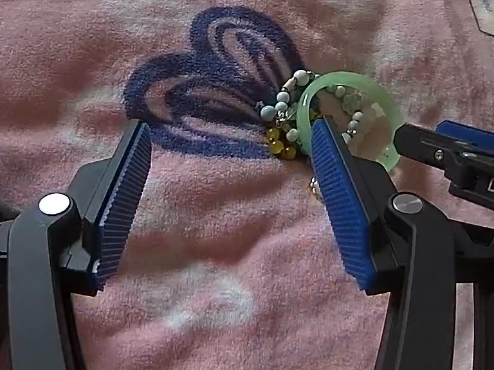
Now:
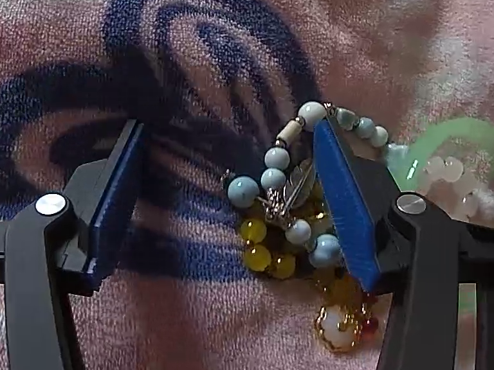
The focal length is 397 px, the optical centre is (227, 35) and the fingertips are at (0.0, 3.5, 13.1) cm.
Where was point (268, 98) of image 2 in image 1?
[275, 67]
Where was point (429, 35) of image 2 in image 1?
[374, 30]
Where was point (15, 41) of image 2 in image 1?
[144, 45]
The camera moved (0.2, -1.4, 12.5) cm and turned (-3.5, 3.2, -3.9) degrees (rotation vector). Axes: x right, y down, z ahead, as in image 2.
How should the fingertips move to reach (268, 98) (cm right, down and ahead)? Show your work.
Match in image 1: (275, 67)
Lens distortion: small
Corrected for the turn = (275, 67) rotated by (3.5, -3.2, 3.9) degrees = (251, 45)
Disparity in y = 45 - 98 = -53 px
Pixels from centre = 45 - 35 = 10 px
Depth = (focal length * move down - pixels from centre * move ahead) / disparity = (397 * (-1.4) - 10 * 12.5) / (-53) = (-555.8 - 125) / (-53) = -680.8 / (-53) = 12.8 cm
Right of the camera = (x - centre x) * depth / focal length = (268 - 227) * 12.8 / 397 = 1.3 cm
Down from the camera = (y - centre y) * depth / focal length = (98 - 35) * 12.8 / 397 = 2.0 cm
Offset = (right, down, depth) - fingertips = (1.3, 2.0, 12.8) - (0.0, 3.5, 13.1) = (1.3, -1.5, -0.3) cm
Would the fingertips close on that exact spot? maybe
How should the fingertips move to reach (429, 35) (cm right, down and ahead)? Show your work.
Match in image 1: (374, 30)
Lens distortion: too large to triangulate
Depth by eye ≈ 16.1 cm
Right of the camera ≈ 9.0 cm
Down from the camera ≈ 0.0 cm
Offset = (right, down, depth) - fingertips = (9.0, 0.0, 16.1) - (0.0, 3.5, 13.1) = (9.0, -3.5, 3.0) cm
Would the fingertips close on that exact spot? no
